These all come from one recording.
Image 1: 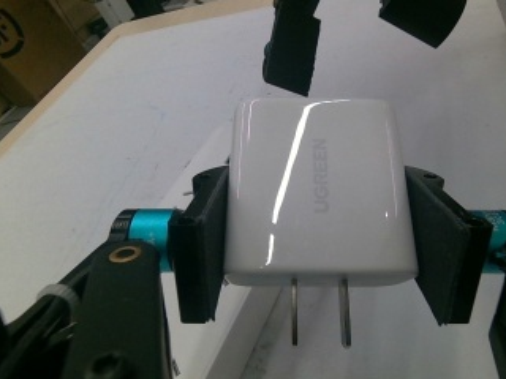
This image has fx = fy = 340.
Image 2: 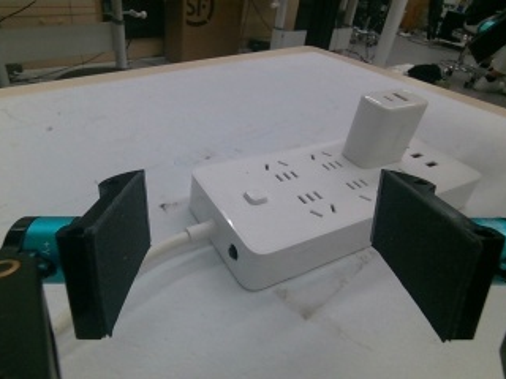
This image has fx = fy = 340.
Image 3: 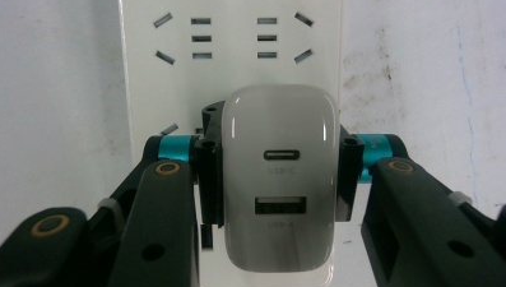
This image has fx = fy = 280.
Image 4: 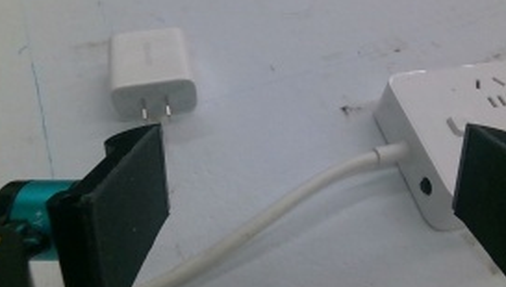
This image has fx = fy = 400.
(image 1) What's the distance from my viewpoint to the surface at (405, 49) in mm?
~290 mm
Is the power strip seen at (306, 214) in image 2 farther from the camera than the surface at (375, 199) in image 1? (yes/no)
yes
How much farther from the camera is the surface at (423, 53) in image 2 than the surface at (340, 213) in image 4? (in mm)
3276 mm
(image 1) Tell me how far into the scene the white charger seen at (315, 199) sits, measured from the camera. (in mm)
~78 mm
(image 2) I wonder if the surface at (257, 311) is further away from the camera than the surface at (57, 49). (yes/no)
no
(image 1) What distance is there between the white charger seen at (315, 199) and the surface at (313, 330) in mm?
~113 mm
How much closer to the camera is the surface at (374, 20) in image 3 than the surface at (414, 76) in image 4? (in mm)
89 mm
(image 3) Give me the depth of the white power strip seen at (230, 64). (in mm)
~108 mm
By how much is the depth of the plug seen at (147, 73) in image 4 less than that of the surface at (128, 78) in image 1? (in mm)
217 mm
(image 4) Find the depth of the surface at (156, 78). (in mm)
~223 mm
